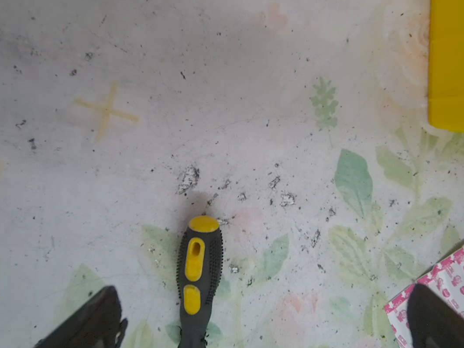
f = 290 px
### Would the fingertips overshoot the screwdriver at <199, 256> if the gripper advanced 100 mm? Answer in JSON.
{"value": true}

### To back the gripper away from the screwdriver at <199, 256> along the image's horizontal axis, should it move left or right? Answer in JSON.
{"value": "right"}

